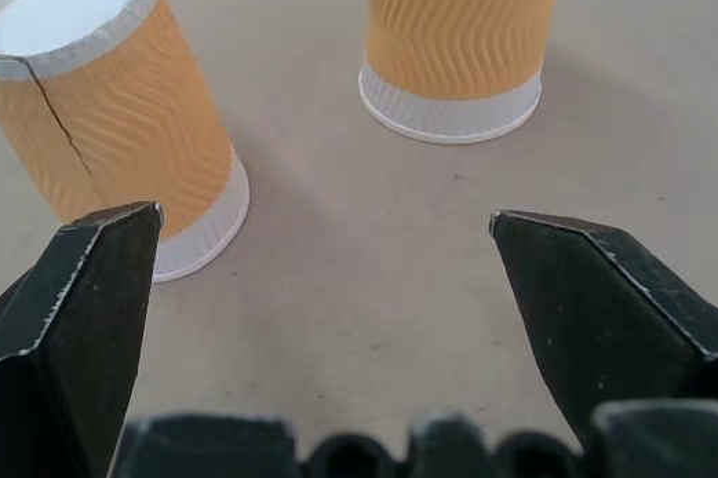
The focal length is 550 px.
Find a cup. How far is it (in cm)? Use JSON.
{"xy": [69, 40], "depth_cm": 13.0}
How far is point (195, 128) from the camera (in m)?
0.165
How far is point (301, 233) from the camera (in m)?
0.190
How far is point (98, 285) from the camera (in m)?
0.071
